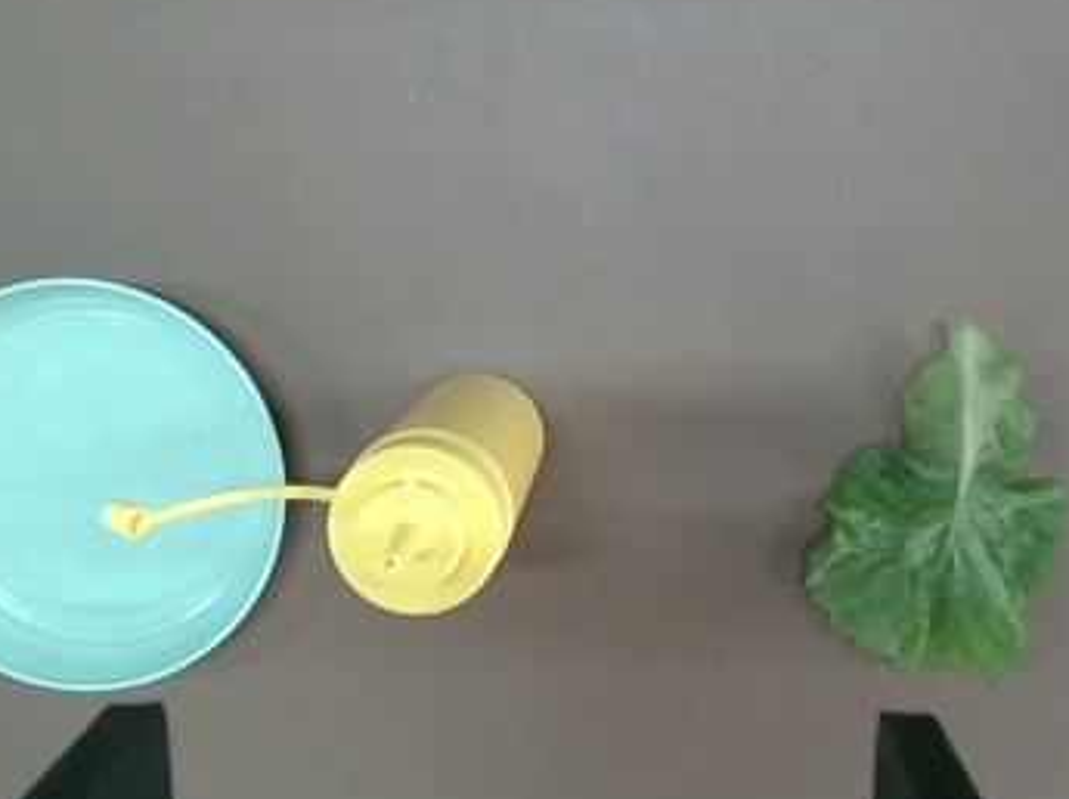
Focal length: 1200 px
Q1. From the camera's view, the space between the green lettuce leaf and the yellow squeeze bottle at pixel (426, 509) lies on which side of the green lettuce leaf, left or right?
(A) left
(B) right
A1. A

Q2. If this image had been mistakenly mirrored left-to-right, on which side of the yellow squeeze bottle at pixel (426, 509) would the green lettuce leaf appear, right or left?
(A) left
(B) right
A2. A

